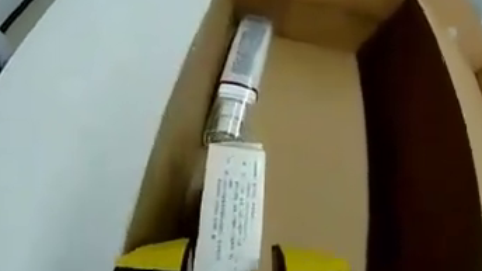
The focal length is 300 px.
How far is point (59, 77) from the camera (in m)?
0.23
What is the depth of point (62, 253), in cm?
15.4
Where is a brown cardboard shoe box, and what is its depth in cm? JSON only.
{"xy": [377, 134], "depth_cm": 21.9}
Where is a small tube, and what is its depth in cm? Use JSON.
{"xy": [243, 70], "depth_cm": 21.1}
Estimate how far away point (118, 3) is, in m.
0.29
